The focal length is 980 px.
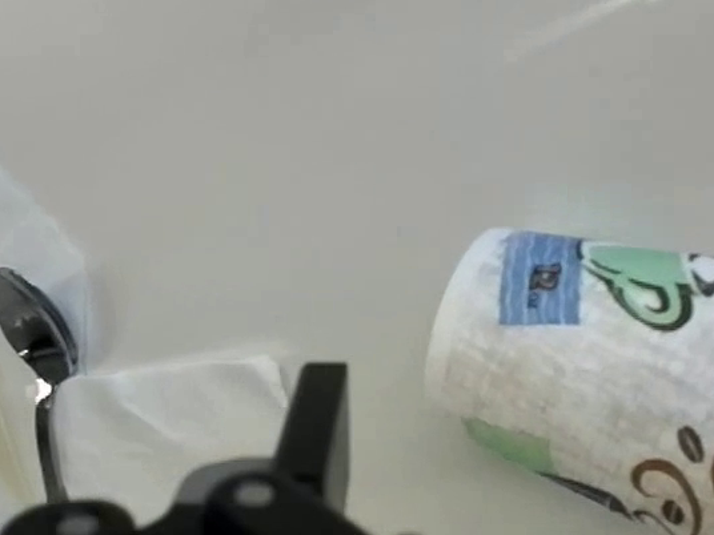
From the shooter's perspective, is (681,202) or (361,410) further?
(361,410)

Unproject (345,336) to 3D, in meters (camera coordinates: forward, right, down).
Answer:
(0.337, -0.004, 0.024)

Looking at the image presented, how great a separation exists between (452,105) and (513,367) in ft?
0.30

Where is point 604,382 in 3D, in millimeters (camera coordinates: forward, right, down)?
(228, 59, 27)

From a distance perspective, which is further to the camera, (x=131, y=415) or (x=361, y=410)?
(x=131, y=415)

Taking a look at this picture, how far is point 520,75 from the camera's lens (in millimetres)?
284

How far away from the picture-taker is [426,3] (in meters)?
0.29

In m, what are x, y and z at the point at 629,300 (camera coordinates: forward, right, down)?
(0.233, 0.066, 0.008)

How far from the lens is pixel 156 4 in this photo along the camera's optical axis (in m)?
0.33

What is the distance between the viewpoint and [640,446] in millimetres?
223

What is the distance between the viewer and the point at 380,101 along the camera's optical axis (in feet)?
1.00

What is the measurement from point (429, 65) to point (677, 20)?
0.07 metres

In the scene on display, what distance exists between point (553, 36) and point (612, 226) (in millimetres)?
58

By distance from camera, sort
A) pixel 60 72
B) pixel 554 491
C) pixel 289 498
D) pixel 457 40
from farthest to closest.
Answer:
1. pixel 60 72
2. pixel 554 491
3. pixel 457 40
4. pixel 289 498

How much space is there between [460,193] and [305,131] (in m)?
0.06

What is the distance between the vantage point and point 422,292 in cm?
31.9

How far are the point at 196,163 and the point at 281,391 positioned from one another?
84 mm

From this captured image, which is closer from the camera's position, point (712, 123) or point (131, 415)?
point (712, 123)

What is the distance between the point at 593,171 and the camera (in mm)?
284

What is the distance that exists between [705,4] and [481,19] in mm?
62

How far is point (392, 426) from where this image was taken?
1.119 ft

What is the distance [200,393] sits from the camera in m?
0.36

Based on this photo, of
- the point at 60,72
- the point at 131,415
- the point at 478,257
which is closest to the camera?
the point at 478,257
